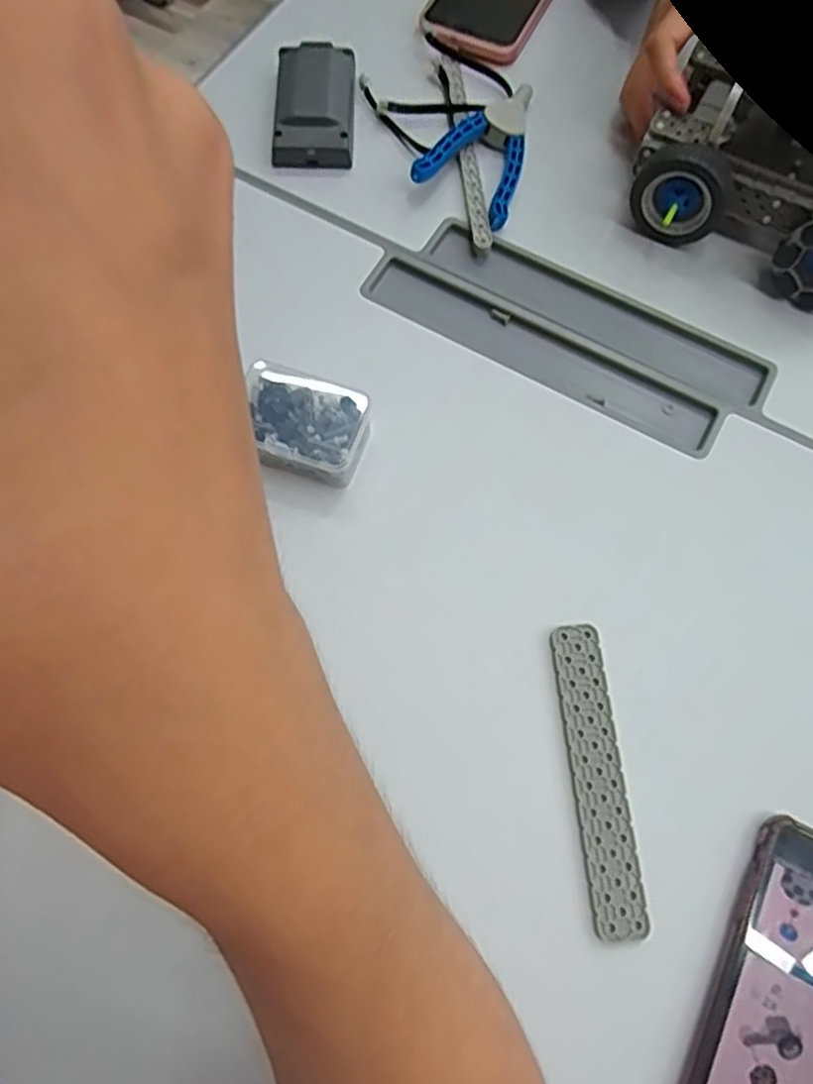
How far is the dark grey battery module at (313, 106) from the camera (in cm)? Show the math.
Edges: (316, 42), (311, 169)
Actual size parallel to the image plane ≈ 9.3 cm
Apparent size = √((316 - 311)² + (169 - 42)²) = 127 px
Focal length ≈ 670 px
Depth = focal length · actual size / apparent size = 670 · 9.3 / 127 = 49.1 cm
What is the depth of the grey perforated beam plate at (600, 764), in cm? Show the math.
Edges: (571, 625), (624, 943)
Actual size parallel to the image plane ≈ 16.3 cm
Apparent size = √((624 - 571)² + (943 - 625)²) = 322 px
Depth = focal length · actual size / apparent size = 670 · 16.3 / 322 = 33.9 cm
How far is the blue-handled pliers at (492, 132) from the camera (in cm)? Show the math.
Edges: (527, 84), (492, 232)
Actual size parallel to the image plane ≈ 10.7 cm
Apparent size = √((527 - 492)² + (232 - 84)²) = 152 px
Depth = focal length · actual size / apparent size = 670 · 10.7 / 152 = 47.2 cm
